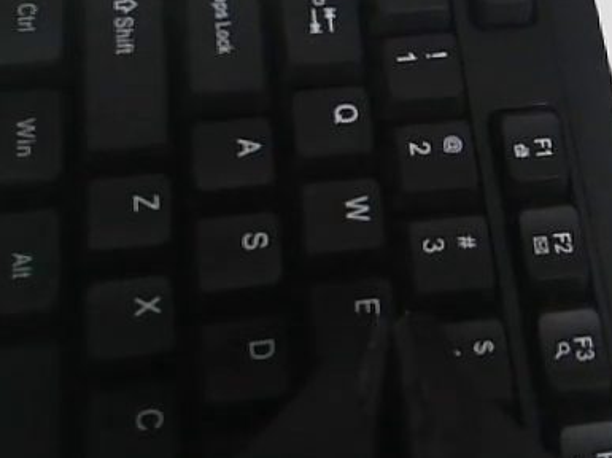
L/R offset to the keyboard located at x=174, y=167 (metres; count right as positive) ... -0.039
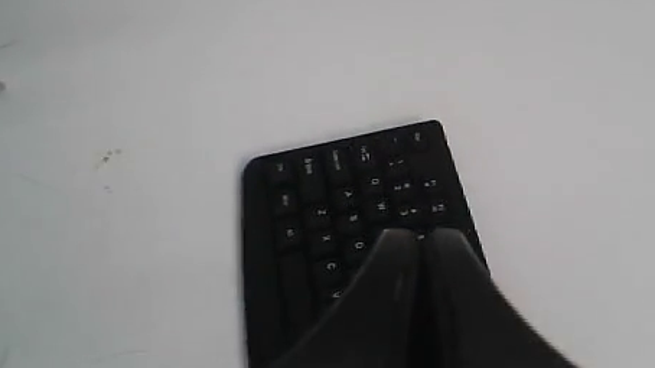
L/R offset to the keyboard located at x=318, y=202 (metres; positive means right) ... -0.059
